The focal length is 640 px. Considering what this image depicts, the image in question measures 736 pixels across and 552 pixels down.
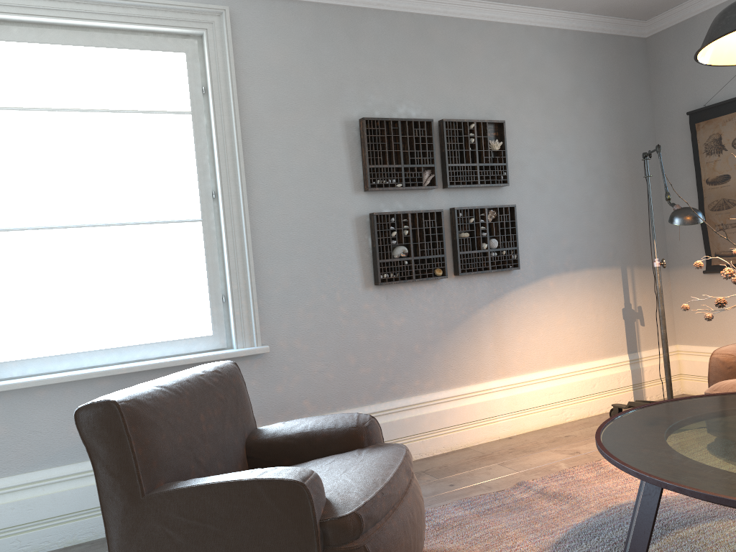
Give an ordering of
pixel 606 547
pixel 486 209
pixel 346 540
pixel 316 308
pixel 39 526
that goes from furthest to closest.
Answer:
pixel 486 209 → pixel 316 308 → pixel 39 526 → pixel 606 547 → pixel 346 540

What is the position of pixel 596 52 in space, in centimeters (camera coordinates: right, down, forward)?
(162, -156, 452)

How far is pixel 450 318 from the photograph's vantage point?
153 inches

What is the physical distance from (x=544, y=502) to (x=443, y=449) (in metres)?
1.02

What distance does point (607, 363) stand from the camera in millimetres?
4399

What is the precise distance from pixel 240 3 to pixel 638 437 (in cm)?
285

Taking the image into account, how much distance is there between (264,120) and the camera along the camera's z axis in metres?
3.43

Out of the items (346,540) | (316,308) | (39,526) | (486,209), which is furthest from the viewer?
(486,209)

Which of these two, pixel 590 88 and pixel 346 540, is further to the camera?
pixel 590 88

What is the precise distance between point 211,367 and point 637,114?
146 inches

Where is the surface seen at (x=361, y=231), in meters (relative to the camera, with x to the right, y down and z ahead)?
(-0.04, -0.23, 3.65)

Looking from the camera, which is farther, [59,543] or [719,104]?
[719,104]

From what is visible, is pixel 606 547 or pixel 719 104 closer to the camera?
pixel 606 547

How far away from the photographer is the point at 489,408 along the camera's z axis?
155 inches

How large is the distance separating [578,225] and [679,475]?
2904 mm

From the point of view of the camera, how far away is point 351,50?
12.1ft

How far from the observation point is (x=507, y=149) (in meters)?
4.05

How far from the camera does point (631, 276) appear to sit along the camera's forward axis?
4570 millimetres

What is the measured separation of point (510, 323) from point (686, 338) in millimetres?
1539

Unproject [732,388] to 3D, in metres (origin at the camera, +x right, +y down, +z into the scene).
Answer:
(1.71, 0.55, 3.00)

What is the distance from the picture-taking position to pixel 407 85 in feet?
12.6

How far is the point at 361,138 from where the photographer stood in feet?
12.0

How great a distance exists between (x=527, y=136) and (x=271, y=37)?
1.79 m
